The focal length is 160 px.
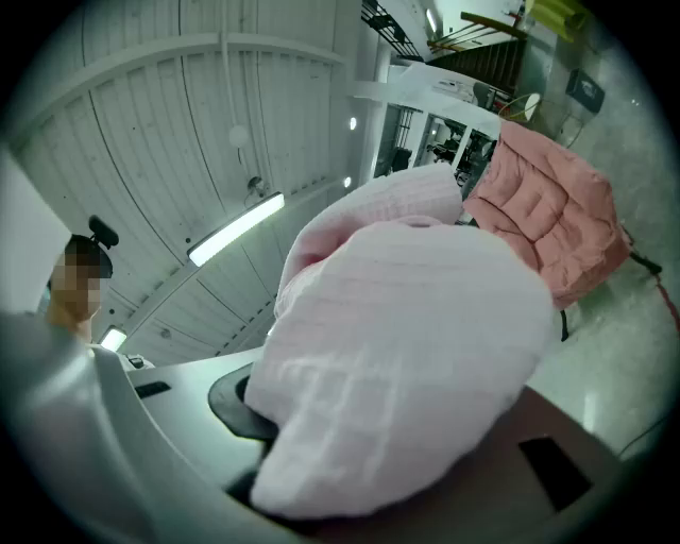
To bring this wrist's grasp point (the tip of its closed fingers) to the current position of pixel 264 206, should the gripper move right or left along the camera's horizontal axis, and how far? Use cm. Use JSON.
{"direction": "left", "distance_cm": 76.5}

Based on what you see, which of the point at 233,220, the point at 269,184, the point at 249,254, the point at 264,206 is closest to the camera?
the point at 233,220

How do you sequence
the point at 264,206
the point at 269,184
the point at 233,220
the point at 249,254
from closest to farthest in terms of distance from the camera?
the point at 233,220 < the point at 264,206 < the point at 269,184 < the point at 249,254

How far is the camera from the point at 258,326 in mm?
3093

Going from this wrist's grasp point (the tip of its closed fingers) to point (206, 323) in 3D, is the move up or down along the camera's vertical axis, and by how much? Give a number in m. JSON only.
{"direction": "down", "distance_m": 0.766}

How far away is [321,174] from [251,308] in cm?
268.9

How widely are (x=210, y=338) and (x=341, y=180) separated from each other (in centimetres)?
350.1

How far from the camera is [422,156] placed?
1.707m

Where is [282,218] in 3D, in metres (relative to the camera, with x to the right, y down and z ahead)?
(-0.846, -0.748, 2.292)

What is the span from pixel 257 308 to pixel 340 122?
350.4cm

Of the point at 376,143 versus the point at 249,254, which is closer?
the point at 376,143

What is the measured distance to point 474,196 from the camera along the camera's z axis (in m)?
0.807

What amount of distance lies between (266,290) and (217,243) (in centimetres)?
173.5

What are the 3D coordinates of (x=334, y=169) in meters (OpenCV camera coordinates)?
(-0.071, -1.720, 2.547)

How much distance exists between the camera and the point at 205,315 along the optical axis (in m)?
1.826

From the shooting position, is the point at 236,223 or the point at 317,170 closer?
the point at 236,223

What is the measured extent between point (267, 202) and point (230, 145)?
2.256ft

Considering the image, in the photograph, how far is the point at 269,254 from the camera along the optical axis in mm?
2460

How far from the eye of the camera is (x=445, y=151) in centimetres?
354.5

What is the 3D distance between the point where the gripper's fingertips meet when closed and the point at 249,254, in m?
2.356

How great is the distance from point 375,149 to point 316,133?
101.7 cm

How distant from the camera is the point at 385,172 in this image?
2.042 metres

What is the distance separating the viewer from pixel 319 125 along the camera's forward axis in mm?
1843

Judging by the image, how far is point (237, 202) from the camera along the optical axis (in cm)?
154.5

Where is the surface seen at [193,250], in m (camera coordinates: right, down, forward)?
(-1.219, -0.149, 1.082)

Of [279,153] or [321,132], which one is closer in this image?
[279,153]

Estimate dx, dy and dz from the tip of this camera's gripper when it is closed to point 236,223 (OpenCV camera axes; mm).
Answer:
(-957, -472, 1238)
